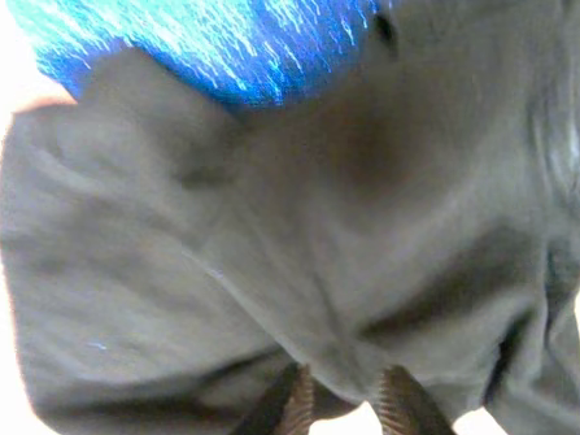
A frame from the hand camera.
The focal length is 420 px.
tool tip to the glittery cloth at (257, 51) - 11.7cm.
